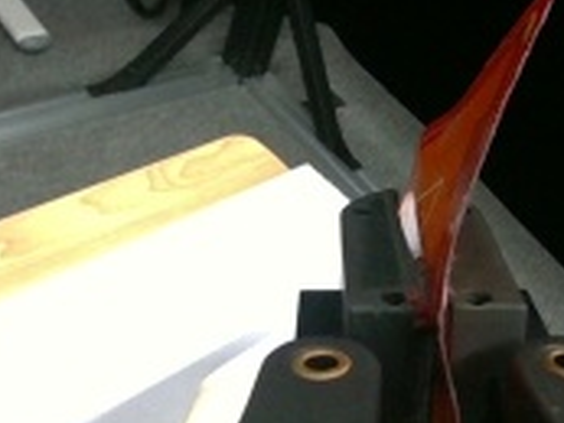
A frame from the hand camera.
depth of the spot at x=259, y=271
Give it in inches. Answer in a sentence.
The camera sees the spot at x=259, y=271 at a depth of 19.6 in.
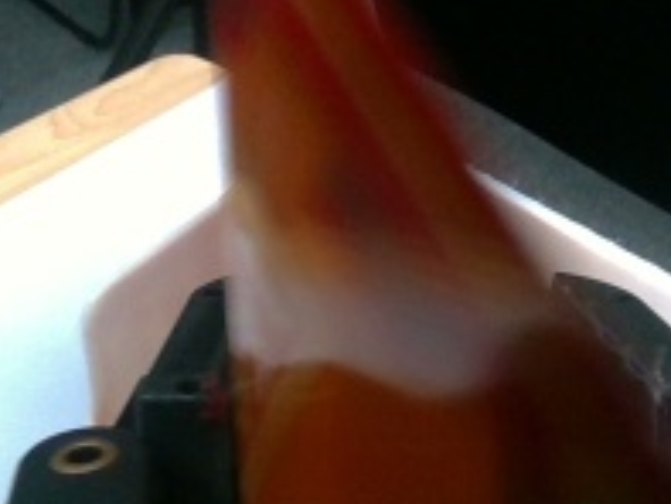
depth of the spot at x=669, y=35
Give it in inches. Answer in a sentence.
The camera sees the spot at x=669, y=35 at a depth of 43.2 in.
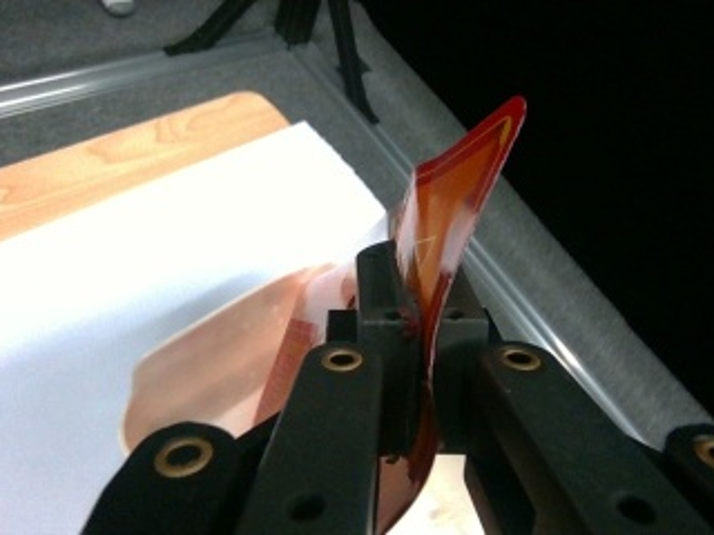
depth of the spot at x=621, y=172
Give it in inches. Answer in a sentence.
The camera sees the spot at x=621, y=172 at a depth of 41.6 in.
